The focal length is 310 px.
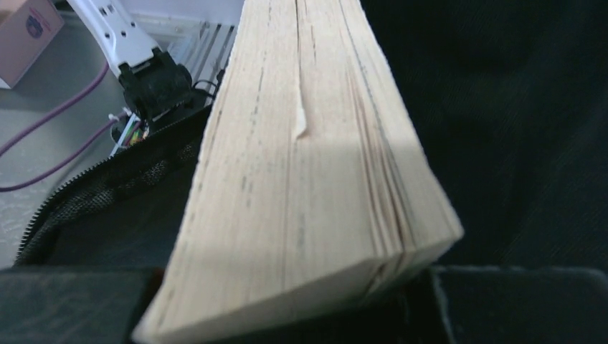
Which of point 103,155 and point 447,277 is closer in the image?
point 447,277

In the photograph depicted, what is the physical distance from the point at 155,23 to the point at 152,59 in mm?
360

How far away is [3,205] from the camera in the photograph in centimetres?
44.9

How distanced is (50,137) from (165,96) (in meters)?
0.258

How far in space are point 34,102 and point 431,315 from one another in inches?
29.00

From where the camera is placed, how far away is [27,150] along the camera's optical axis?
19.69 inches

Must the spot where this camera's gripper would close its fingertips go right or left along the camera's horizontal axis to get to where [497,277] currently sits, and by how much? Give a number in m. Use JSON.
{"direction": "right", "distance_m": 0.021}

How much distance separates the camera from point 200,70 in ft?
2.037

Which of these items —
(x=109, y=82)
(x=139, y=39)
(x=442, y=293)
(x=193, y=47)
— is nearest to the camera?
(x=442, y=293)

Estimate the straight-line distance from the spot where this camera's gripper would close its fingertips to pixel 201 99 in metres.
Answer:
0.475

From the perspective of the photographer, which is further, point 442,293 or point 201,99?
point 201,99

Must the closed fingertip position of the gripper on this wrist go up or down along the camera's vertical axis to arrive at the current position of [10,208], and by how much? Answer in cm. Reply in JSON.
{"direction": "down", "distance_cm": 2.9}

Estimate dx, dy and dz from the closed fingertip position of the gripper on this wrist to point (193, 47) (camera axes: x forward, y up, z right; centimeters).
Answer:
(50.3, 28.9, -24.0)

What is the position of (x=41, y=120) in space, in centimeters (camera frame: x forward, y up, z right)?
(52.5, 9.5, -45.5)

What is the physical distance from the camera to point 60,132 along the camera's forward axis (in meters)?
0.522

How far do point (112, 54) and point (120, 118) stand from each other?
0.190 meters

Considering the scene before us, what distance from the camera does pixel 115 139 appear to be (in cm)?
52.3

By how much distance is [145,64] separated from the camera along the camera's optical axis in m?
0.405

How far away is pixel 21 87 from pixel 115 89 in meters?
0.164

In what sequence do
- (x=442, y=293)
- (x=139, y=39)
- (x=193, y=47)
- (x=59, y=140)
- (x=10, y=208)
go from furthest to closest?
1. (x=193, y=47)
2. (x=59, y=140)
3. (x=10, y=208)
4. (x=139, y=39)
5. (x=442, y=293)

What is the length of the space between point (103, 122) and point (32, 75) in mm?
197

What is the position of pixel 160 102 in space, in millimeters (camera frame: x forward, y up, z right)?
(422, 101, -201)

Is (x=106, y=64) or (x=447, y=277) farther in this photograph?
(x=106, y=64)

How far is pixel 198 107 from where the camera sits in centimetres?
55.4

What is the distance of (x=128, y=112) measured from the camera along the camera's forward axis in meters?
0.552

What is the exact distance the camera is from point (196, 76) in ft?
2.009

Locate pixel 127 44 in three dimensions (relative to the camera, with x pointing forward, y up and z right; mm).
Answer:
(390, 167, -228)
